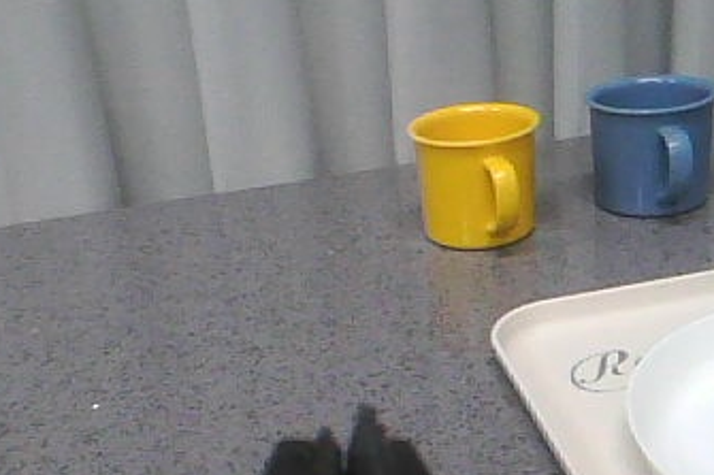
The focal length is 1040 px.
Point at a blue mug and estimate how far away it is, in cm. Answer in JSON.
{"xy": [648, 120], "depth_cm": 60.6}
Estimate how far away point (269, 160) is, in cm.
76.9
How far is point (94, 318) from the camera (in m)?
0.595
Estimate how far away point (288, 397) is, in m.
0.487
